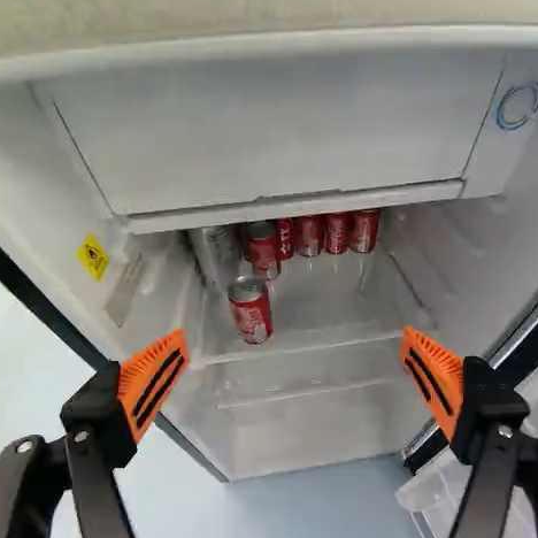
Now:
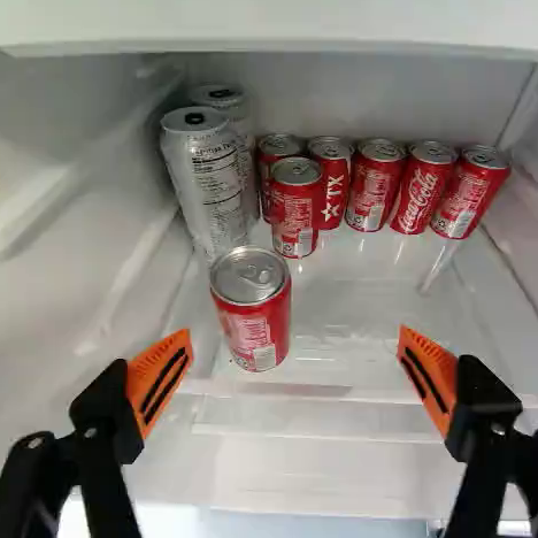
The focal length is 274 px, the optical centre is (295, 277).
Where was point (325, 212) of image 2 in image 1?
[282, 249]
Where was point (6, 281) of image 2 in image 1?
[153, 303]
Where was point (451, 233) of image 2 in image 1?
[361, 250]
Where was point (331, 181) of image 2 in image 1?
[282, 231]
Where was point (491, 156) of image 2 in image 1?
hidden
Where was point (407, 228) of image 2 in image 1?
[335, 250]
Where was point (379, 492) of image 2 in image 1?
[358, 440]
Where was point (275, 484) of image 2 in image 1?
[281, 450]
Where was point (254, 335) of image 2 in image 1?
[253, 317]
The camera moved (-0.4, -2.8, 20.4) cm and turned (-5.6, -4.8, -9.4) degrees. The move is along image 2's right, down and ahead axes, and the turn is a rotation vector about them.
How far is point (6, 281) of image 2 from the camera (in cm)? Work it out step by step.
Match in image 1: (153, 303)
Lens distortion: too large to triangulate
Depth by eye ~ 12.4 cm
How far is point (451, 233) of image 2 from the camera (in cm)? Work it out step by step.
Match in image 1: (361, 250)
Lens distortion: small
Corrected for the turn = (361, 250) rotated by (5.6, 4.8, 9.4) degrees = (393, 235)
Shift in x = 393 - 451 = -58 px
Pixels from centre = 393 - 295 = 98 px
Depth = (focal length * move right - pixels from centre * move ahead) / shift = (274 * (-0.4) - 98 * 20.4) / (-58) = (-109.6 - 1999.2) / (-58) = -2108.8 / (-58) = 36.4 cm
